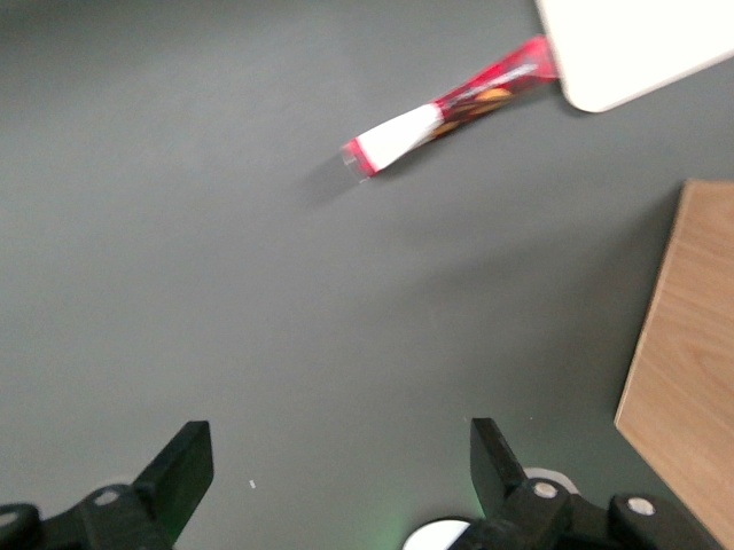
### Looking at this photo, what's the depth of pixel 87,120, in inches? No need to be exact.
20 in.

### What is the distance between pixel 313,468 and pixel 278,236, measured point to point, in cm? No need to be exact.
35 cm.

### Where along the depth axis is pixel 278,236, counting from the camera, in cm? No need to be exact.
56 cm.

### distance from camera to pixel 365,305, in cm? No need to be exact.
59 cm.

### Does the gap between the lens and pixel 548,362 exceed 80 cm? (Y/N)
N.

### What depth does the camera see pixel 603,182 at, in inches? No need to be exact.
21 in.

